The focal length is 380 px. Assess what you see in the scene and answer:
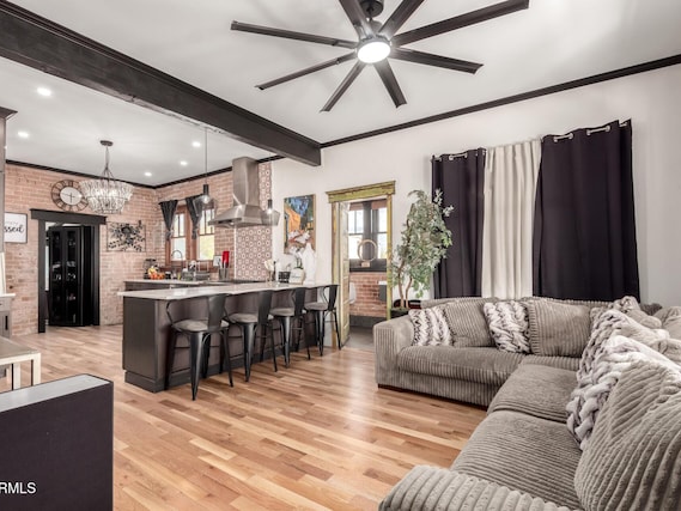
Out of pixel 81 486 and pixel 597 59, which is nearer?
pixel 81 486

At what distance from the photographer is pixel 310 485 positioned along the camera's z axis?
202 cm

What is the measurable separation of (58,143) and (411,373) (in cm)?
568

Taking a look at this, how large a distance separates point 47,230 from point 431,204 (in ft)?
24.5

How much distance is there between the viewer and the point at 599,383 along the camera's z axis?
1391 millimetres

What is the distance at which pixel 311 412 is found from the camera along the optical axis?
3010mm

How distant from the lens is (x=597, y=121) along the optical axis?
367 centimetres

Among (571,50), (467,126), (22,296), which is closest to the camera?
(571,50)

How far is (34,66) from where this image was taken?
2652mm

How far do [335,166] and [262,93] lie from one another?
5.89 feet

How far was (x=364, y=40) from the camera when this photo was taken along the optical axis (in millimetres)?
2396

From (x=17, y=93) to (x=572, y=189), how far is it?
18.6ft

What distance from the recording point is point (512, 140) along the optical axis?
410cm

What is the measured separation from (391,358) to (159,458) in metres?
1.97

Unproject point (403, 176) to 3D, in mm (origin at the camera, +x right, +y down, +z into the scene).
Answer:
(806, -1008, 4813)

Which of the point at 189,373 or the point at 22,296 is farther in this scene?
the point at 22,296

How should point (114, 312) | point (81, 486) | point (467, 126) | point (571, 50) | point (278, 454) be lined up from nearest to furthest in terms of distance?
point (81, 486), point (278, 454), point (571, 50), point (467, 126), point (114, 312)

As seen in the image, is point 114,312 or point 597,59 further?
point 114,312

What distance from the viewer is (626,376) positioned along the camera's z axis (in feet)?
3.75

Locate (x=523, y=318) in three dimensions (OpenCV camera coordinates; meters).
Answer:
(1.60, 0.56, 3.31)

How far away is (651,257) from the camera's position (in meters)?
3.44

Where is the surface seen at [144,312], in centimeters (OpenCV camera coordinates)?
(-193, 56, 365)

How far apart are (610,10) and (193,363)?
4.28m
